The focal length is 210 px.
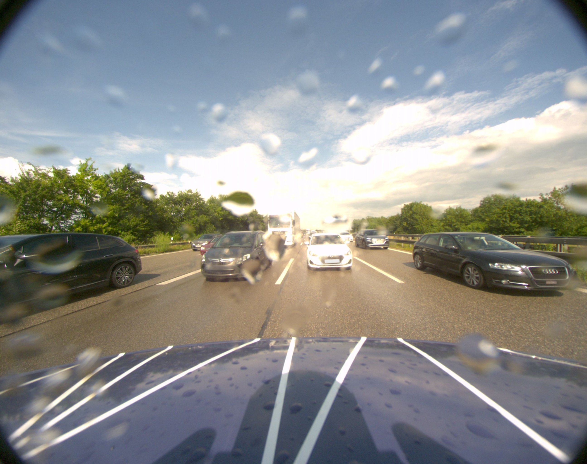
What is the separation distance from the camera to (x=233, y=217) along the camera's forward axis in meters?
43.0

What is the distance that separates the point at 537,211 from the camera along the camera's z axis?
3046 centimetres

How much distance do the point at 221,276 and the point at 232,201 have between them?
40.4 metres

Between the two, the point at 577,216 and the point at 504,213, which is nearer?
the point at 577,216

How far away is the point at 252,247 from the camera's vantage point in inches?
292

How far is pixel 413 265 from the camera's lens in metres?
8.09

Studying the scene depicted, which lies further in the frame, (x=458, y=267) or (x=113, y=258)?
(x=113, y=258)

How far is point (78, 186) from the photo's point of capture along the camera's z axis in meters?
16.4

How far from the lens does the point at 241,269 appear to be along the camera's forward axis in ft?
20.8

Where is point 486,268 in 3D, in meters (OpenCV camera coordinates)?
(4.64, 0.81, 4.98)

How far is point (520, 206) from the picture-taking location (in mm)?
31512

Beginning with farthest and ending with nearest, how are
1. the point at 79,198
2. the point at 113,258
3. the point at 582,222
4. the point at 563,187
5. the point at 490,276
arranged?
the point at 563,187 → the point at 582,222 → the point at 79,198 → the point at 113,258 → the point at 490,276

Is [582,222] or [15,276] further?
[582,222]

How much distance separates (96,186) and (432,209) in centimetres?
7366

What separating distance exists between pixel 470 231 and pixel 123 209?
2220 inches

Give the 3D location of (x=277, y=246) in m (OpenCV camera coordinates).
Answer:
(-1.70, 1.17, 20.45)

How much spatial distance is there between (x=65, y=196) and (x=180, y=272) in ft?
51.0

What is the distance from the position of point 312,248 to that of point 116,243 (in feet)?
21.9

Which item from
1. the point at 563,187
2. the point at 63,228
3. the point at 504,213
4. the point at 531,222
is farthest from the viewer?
the point at 504,213

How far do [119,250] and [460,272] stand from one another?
9810 mm

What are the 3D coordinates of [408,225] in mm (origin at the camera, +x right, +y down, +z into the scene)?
(37608, -2921, 68190)

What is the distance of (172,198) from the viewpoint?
32.2 metres

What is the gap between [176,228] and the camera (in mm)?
32114
